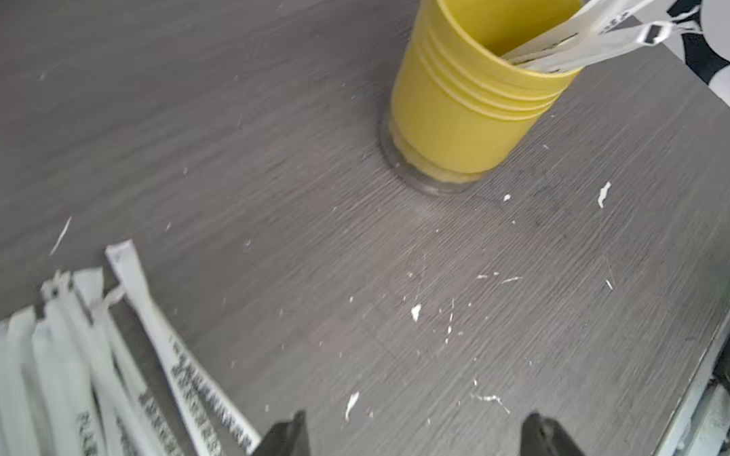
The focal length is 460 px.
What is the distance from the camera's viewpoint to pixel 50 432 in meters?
0.269

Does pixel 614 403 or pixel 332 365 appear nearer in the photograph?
pixel 332 365

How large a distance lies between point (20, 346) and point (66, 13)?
250 millimetres

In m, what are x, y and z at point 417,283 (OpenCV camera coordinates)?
(0.043, 0.038, 0.353)

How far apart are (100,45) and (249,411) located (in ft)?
0.947

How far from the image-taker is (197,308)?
1.024 ft

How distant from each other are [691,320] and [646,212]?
4.09 inches

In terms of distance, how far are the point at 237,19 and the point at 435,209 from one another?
24.4cm

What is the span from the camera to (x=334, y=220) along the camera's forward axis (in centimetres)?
35.8

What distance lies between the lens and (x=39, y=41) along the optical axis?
1.189ft

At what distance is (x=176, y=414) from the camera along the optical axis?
28.7 cm

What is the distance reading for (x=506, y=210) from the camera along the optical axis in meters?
0.400

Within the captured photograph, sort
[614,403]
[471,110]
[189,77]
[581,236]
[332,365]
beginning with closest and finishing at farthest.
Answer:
[471,110] < [332,365] < [614,403] < [189,77] < [581,236]

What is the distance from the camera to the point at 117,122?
350 millimetres

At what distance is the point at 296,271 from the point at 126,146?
0.150 meters

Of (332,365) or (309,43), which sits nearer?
(332,365)

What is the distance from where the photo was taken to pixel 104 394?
274mm

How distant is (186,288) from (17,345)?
0.087 meters

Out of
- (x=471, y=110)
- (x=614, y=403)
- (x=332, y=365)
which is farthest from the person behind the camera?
(x=614, y=403)

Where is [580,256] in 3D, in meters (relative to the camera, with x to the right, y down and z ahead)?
(0.197, 0.024, 0.399)

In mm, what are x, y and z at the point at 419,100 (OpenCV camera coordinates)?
(39, -84, 307)

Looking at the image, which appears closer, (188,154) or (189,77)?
(188,154)

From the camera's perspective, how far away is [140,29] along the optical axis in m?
0.388
